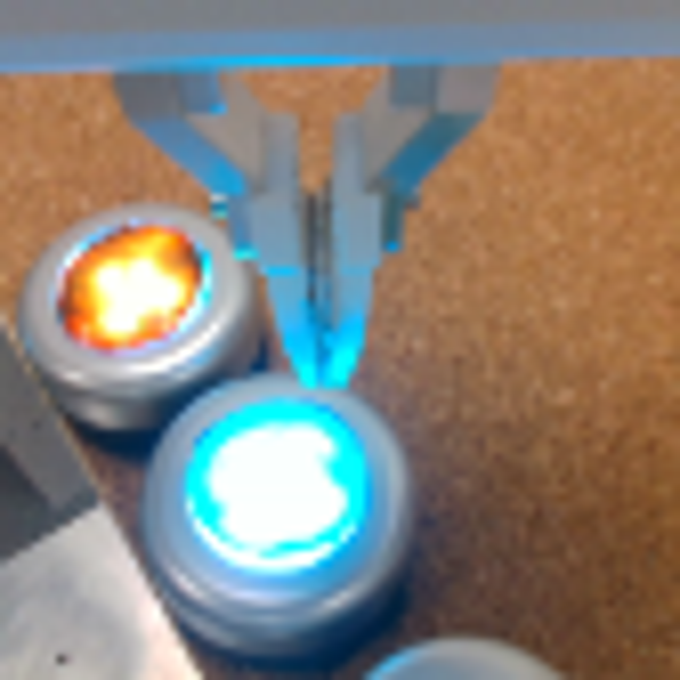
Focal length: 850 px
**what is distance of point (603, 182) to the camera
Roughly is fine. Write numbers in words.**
three hundred four millimetres

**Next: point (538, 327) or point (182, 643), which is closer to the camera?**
point (182, 643)

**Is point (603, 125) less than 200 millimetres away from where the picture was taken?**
no

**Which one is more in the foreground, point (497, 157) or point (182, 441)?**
point (182, 441)

